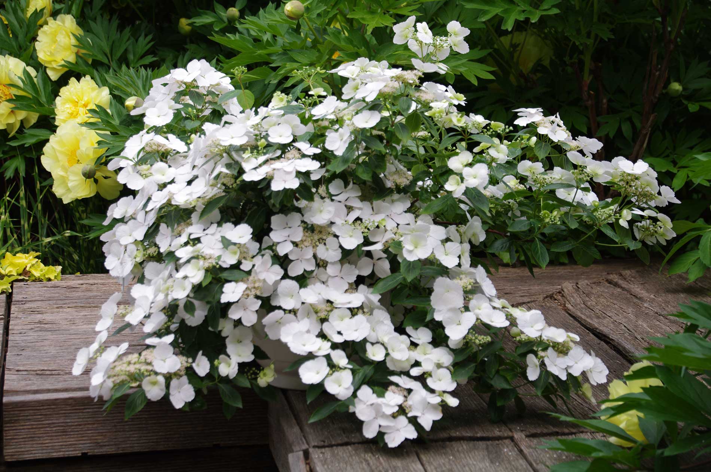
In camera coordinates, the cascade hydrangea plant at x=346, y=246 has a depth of 1.5 meters.
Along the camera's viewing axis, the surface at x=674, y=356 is 1.2 meters out.
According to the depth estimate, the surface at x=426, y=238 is 1.5 meters from the camera.
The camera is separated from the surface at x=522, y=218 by 1.7 meters.
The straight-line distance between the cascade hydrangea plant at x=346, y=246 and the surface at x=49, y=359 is 0.7 meters.
